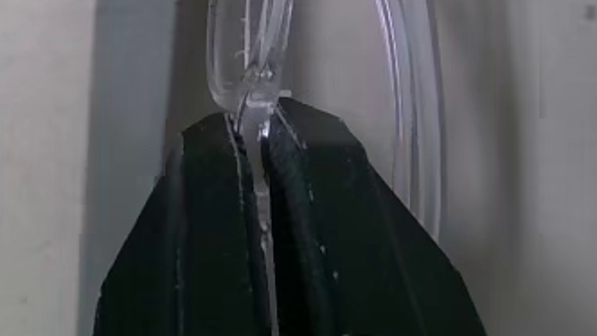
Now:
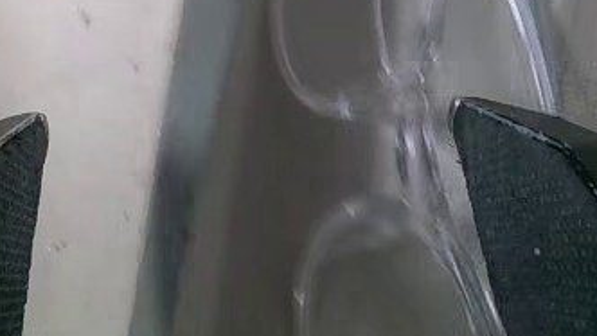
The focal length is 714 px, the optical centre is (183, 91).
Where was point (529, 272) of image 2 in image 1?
on the gripper
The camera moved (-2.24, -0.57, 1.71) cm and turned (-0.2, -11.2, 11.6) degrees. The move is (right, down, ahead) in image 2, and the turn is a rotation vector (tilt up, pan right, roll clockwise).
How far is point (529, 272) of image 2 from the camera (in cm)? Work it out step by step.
In image 1: it moves with the camera, so can't triangulate
Estimated depth ≈ 8.3 cm
